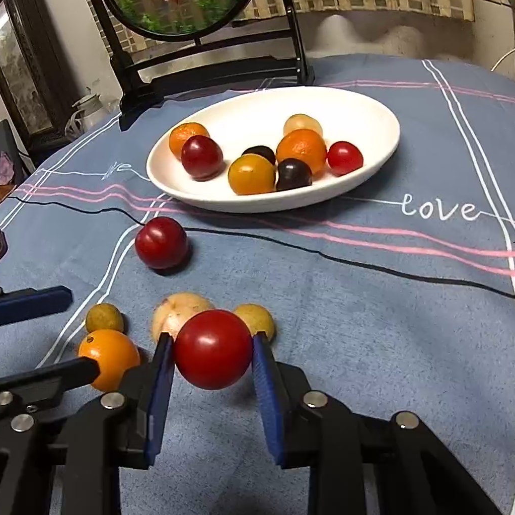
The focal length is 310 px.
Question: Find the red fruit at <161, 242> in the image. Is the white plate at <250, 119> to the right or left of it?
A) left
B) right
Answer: B

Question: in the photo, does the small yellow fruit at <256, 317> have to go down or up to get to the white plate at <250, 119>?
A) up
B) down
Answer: A

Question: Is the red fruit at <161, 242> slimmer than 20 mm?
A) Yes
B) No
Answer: B

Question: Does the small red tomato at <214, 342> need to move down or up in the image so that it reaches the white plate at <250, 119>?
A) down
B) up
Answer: B

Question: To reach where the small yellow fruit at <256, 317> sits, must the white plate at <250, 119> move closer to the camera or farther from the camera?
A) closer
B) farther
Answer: A

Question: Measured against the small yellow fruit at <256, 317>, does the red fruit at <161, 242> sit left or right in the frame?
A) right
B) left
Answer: B

